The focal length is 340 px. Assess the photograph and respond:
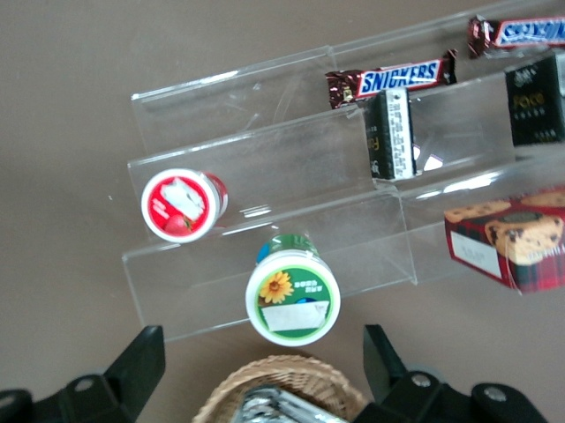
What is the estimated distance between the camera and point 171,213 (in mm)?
247

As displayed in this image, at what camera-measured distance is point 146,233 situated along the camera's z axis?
42.0 centimetres

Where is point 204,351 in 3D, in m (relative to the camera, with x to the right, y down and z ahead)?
(-0.107, 0.181, 0.439)

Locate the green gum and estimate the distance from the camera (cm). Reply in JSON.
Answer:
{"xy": [296, 300], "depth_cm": 19.3}

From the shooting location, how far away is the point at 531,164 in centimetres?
28.4

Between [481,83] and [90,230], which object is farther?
[90,230]

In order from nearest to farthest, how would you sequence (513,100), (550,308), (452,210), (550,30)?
(452,210)
(513,100)
(550,30)
(550,308)

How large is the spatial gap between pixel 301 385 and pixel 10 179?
0.440m

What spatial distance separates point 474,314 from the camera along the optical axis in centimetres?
44.5

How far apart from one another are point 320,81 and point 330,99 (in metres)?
0.043

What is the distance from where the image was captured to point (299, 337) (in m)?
0.195

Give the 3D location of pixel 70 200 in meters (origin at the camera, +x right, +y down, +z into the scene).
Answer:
(-0.265, -0.014, 0.413)

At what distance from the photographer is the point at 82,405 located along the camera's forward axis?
0.087m

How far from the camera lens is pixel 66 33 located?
0.394 meters

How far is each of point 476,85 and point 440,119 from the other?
0.174 feet

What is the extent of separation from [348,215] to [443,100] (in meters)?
0.206

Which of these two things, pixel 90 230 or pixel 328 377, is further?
pixel 90 230

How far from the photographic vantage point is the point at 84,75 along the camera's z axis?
39.9cm
